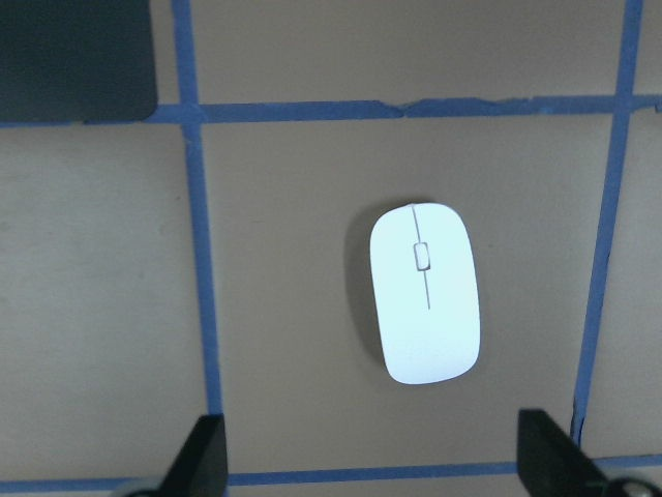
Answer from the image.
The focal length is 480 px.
dist point column 301, row 424 to point column 257, row 442 in millimetres?
Answer:
Approximately 33 millimeters
Estimate how far point column 357, row 69 lies from point column 246, row 201 in the physical scene. In millimetres, please.
Answer:
Approximately 95 millimeters
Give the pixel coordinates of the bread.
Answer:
Not in the image
Locate a mouse with one point.
Answer:
column 425, row 293
